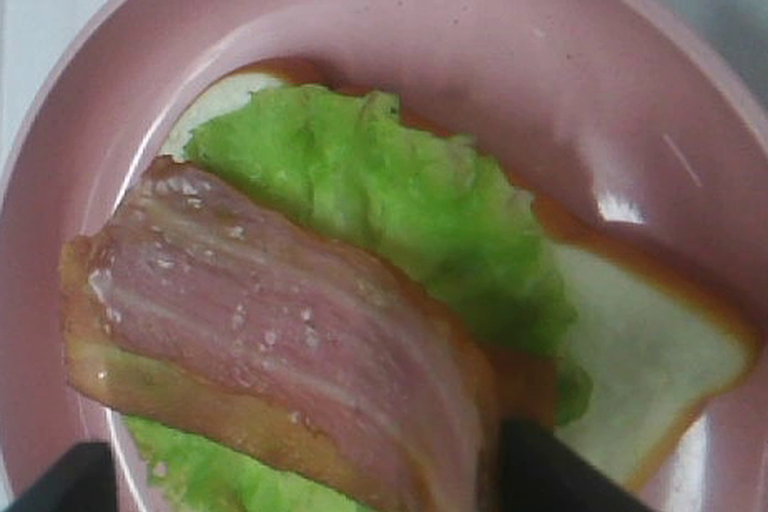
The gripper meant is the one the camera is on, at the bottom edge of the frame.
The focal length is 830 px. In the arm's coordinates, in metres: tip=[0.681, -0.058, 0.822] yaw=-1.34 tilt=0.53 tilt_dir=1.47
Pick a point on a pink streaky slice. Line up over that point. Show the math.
Pink streaky slice: pixel (290, 348)
Spot straight below the gripper: (455, 347)
Offset right in the picture ≈ -0.027 m
Offset up in the picture ≈ 0.003 m
Picture right, in the arm's axes = (cos(yaw), sin(yaw)) = (cos(-1.34), sin(-1.34)) = (0.229, -0.973)
Picture up, in the arm's axes = (-sin(yaw), cos(yaw)) = (0.973, 0.229)
Move = offset right · picture right + offset up · picture up = -0.027 · (0.229, -0.973) + 0.003 · (0.973, 0.229) = (-0.003, 0.027) m
Goal = tip + move = (0.681, -0.058) + (-0.003, 0.027) = (0.678, -0.031) m
Length of the move = √((-0.003)² + 0.027²) = 0.027 m
Already lined up (within 0.02 m)? 0.027 ≥ 0.02, so no
